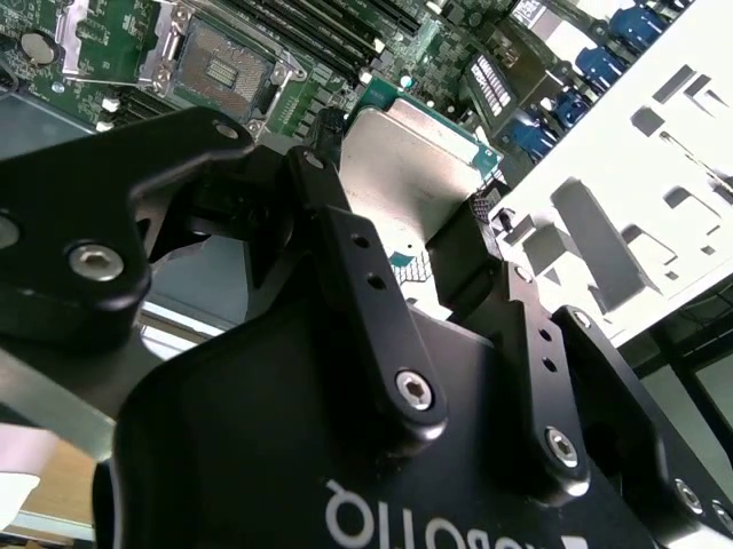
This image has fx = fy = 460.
Q1. between the spot at <116, 73> and the spot at <442, 192> which is further from camera
A) the spot at <442, 192> B) the spot at <116, 73>
A1. B

Q2. between the spot at <423, 112> and the spot at <557, 384> which is further from camera
A) the spot at <557, 384> B) the spot at <423, 112>
A2. B

Q3. between the spot at <612, 25> and the spot at <378, 168> which is further from camera
A) the spot at <612, 25> B) the spot at <378, 168>
A3. A

Q4. Find the distance between the spot at <557, 384> and the spot at <423, 112>.
A) 20.1 centimetres B) 9.5 centimetres
A4. B

Q5. Camera-to-spot at <728, 328> range?
A) 99.9 centimetres B) 213.5 centimetres C) 146.0 centimetres D) 68.4 centimetres
A5. C

Q6. What's the distance between the spot at <442, 192> and the spot at <612, 25>?
A) 12.6 centimetres B) 59.3 centimetres C) 21.2 centimetres D) 35.4 centimetres
A6. A

Q7. What's the spatial distance between the spot at <116, 73> and the spot at <378, 168>?
A) 18.3 centimetres B) 27.3 centimetres C) 40.7 centimetres D) 12.3 centimetres
A7. B

